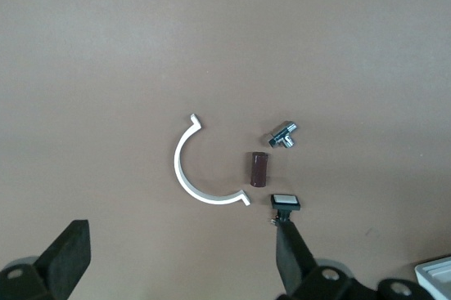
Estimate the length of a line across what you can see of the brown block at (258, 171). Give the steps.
Actual size ≈ 6.6 cm
Opposite edges: (257, 187), (260, 152)
Size in pixels = √((260 − 257)² + (187 − 152)²) = 35 px
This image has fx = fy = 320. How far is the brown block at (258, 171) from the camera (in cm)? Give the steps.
Distance = focal length × actual size / size in pixels = 320 × 6.6 / 35 = 60.3 cm
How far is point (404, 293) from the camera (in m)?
0.093
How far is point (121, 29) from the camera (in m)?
0.582
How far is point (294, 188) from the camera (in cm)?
61.1
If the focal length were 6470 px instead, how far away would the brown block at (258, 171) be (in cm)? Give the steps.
Distance = focal length × actual size / size in pixels = 6470 × 6.6 / 35 = 1220.1 cm
